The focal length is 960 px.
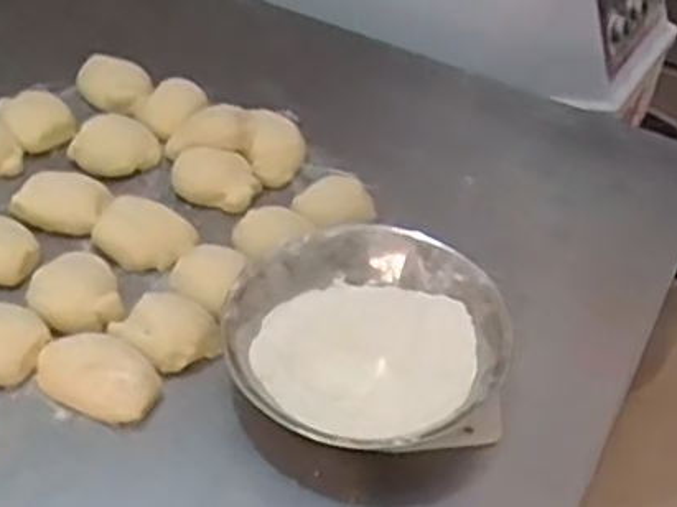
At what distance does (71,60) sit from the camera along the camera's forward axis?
1044 mm

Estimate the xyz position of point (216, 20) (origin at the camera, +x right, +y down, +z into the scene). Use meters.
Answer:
(-0.126, -0.240, 0.981)

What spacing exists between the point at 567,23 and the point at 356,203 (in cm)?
39.6

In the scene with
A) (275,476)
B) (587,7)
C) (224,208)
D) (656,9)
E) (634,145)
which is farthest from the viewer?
(656,9)

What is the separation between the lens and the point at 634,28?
3.595 ft

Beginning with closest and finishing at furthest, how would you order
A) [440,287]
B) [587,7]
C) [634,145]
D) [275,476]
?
[275,476], [440,287], [634,145], [587,7]

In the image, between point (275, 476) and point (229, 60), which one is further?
point (229, 60)

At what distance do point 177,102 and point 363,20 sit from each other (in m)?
0.413

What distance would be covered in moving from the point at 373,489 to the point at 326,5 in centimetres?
75.5

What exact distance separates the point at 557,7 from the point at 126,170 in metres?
0.486

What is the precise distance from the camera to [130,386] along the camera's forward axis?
0.629 metres

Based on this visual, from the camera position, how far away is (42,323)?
0.666 metres

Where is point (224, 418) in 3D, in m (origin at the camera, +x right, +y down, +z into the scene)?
(-0.076, 0.111, 0.639)

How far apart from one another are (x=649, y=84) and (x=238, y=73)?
51.3 cm

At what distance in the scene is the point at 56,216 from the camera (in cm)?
75.2

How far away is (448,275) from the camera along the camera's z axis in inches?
27.26

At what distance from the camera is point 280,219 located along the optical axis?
0.746m

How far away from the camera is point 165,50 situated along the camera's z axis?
101.4cm

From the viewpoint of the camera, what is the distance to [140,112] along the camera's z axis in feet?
2.848

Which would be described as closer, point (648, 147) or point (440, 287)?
point (440, 287)

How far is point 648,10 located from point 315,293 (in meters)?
0.648

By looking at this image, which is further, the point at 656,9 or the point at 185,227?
the point at 656,9

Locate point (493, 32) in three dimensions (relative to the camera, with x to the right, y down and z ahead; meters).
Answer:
(0.174, -0.249, 1.079)
